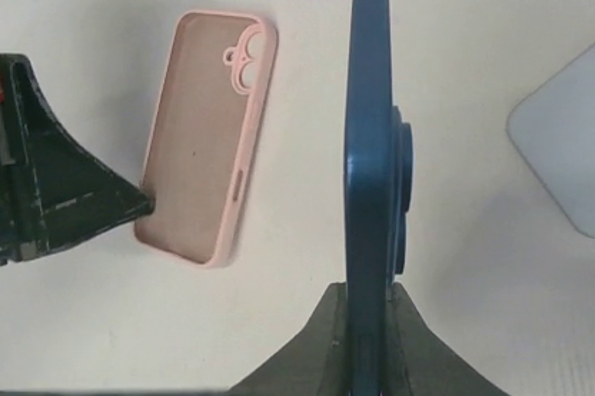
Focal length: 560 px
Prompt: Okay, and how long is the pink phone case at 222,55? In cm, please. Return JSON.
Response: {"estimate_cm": 15.0}

